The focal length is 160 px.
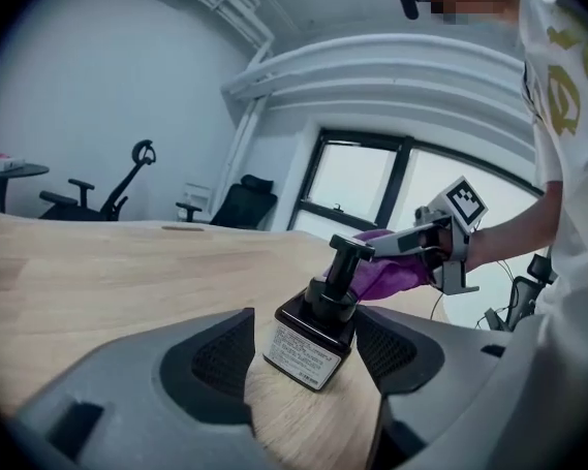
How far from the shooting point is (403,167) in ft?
3.518

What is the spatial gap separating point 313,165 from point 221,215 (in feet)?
3.467

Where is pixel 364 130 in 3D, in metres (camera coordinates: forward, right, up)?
(1.267, 0.677, 1.025)

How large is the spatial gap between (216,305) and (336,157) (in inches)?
65.74

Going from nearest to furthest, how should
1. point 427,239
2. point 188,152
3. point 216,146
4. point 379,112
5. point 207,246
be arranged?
1. point 427,239
2. point 207,246
3. point 379,112
4. point 188,152
5. point 216,146

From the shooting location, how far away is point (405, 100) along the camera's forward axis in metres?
0.810

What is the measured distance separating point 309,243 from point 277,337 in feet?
1.892

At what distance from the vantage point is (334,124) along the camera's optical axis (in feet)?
4.442

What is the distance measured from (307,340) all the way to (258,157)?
189.0 centimetres

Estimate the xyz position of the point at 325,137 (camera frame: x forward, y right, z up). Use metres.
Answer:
(1.505, 0.326, 1.055)

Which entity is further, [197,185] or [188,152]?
[197,185]

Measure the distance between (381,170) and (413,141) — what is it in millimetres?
410

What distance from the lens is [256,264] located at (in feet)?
1.074

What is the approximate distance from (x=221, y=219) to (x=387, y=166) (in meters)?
1.580

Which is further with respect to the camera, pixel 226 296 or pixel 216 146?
pixel 216 146

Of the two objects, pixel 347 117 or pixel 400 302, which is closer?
pixel 400 302

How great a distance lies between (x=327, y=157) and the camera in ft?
5.074

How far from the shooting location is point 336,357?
3.54 inches

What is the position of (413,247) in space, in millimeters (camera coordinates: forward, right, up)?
(176, 159, -17)

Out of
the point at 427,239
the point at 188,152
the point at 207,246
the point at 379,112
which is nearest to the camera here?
the point at 427,239

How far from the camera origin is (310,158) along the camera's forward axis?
155.8 cm

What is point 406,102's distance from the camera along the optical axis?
0.809 meters

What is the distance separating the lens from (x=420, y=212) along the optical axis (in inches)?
8.40
